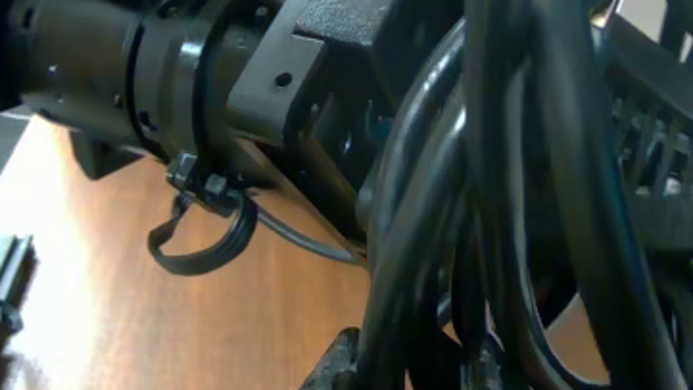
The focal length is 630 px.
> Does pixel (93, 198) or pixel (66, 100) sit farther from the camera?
pixel (93, 198)
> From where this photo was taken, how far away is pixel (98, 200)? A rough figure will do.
71 cm
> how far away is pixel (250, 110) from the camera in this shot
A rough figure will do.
11 cm
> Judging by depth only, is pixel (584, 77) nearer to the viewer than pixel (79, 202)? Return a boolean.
true
